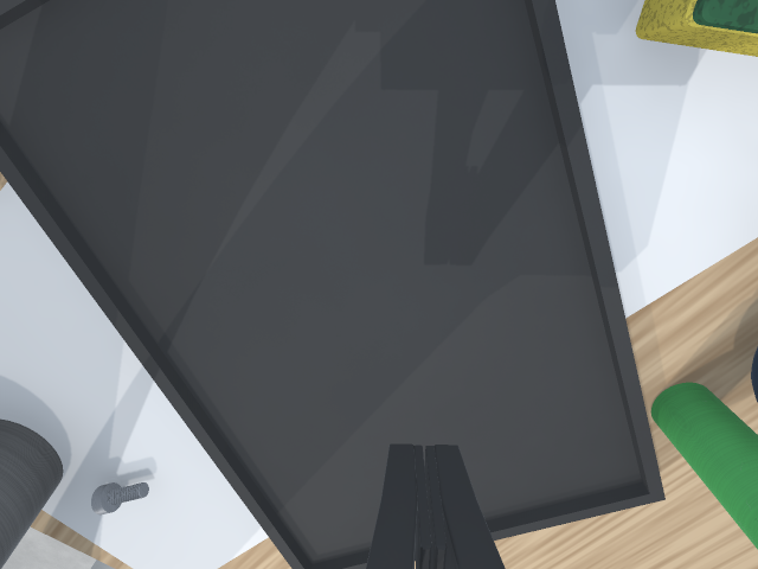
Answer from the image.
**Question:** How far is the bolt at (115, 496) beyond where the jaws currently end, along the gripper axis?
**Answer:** It's 7.5 centimeters.

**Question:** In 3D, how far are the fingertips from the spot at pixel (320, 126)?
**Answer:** About 12.5 centimeters from the spot at pixel (320, 126).

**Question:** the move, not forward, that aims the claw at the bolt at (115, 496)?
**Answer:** Adjust 15.9 centimeters left and 9.7 centimeters down.

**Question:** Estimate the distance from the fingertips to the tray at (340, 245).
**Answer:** 9.4 centimeters.

